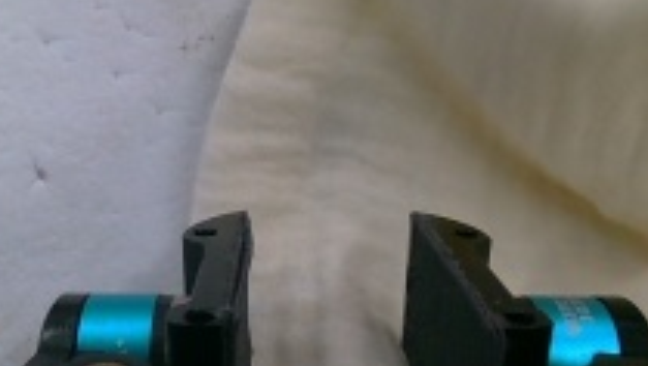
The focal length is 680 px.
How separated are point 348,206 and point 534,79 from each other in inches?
2.13

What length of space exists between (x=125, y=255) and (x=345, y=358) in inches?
1.64

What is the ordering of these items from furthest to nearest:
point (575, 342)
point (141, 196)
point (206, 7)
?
1. point (206, 7)
2. point (141, 196)
3. point (575, 342)

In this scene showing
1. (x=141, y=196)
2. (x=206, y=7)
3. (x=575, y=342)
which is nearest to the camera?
(x=575, y=342)

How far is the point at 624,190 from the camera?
13.7 centimetres

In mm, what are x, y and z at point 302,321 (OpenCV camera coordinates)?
(-4, 24, 115)

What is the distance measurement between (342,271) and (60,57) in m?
0.07

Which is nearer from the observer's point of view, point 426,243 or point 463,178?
point 426,243

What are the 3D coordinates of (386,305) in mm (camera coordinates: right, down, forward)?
(11, 22, 121)

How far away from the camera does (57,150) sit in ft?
0.39

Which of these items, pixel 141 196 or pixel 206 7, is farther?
pixel 206 7

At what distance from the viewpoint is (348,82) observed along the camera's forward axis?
140 millimetres

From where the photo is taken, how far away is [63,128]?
0.392ft

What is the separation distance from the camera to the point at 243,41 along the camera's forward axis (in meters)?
0.14

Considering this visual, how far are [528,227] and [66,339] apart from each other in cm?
8.4

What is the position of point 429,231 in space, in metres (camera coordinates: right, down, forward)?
(0.014, 0.007, 0.095)

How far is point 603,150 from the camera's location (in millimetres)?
140

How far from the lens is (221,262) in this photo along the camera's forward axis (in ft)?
0.27

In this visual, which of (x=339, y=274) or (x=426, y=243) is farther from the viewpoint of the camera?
(x=339, y=274)

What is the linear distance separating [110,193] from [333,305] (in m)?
0.04

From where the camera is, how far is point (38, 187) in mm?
113

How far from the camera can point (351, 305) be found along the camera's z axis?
4.69 inches

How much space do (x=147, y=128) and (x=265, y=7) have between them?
3.8 cm
